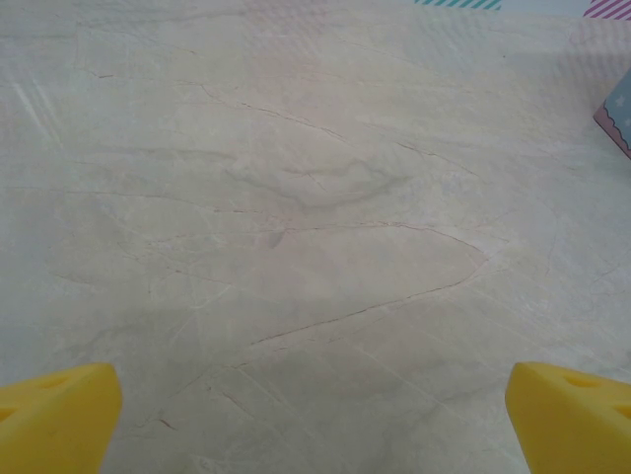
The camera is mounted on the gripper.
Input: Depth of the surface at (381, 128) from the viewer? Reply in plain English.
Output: 243 mm from the camera.
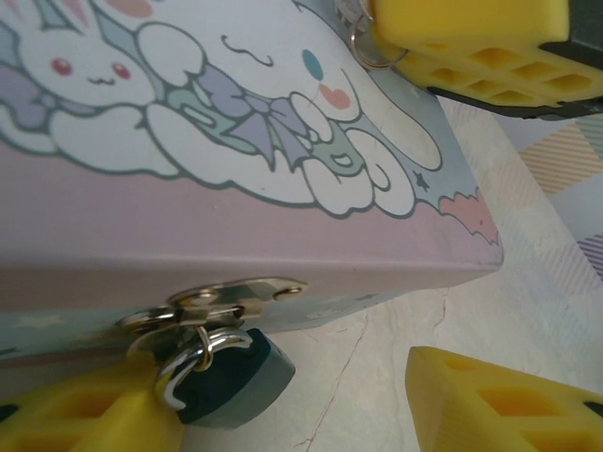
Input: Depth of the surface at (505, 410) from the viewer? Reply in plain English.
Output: 71 mm from the camera.
